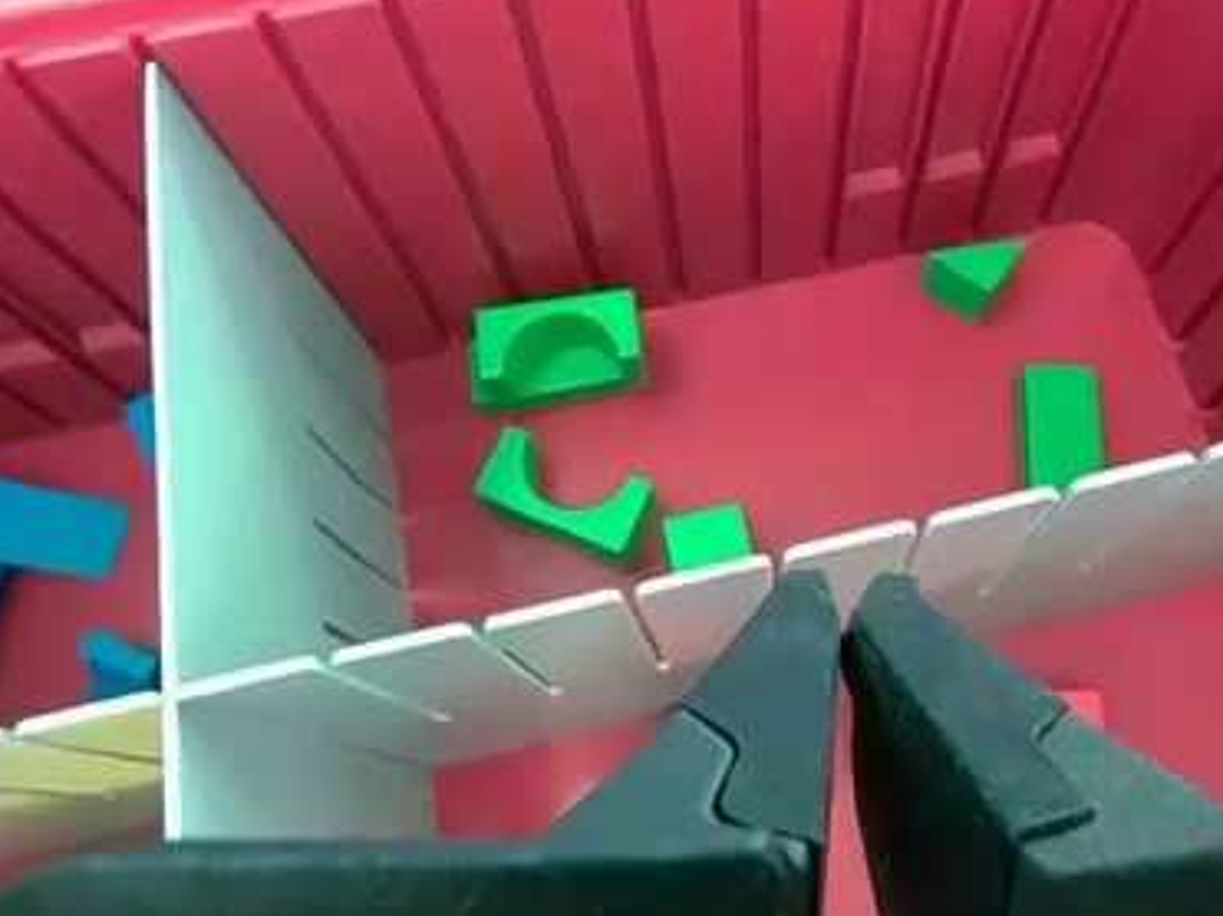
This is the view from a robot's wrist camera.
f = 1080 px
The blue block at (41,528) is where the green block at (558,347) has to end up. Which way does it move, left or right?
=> Left.
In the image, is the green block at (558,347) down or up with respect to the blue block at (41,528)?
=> Up.
